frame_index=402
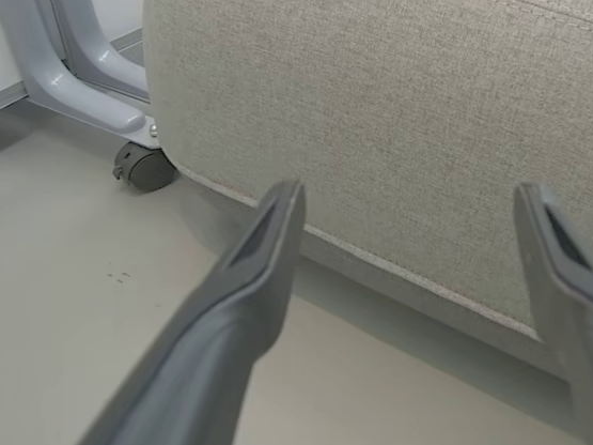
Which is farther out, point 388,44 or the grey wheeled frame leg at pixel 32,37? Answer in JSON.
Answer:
{"value": "grey wheeled frame leg at pixel 32,37"}
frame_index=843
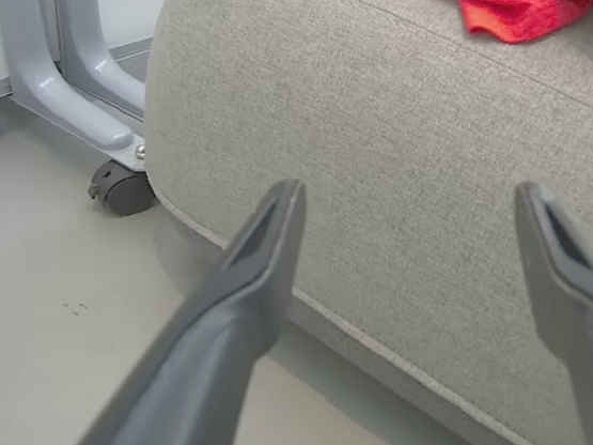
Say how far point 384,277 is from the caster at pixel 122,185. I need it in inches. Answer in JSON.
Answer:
{"value_in": 13.3}
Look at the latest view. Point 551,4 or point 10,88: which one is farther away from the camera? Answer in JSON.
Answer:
{"value": "point 10,88"}
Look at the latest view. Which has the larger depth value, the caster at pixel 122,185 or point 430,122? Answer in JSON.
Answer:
{"value": "caster at pixel 122,185"}
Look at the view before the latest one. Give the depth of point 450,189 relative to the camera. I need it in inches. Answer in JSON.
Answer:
{"value_in": 12.5}
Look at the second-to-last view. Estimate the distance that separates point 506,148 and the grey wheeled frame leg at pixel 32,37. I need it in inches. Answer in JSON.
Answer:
{"value_in": 21.9}
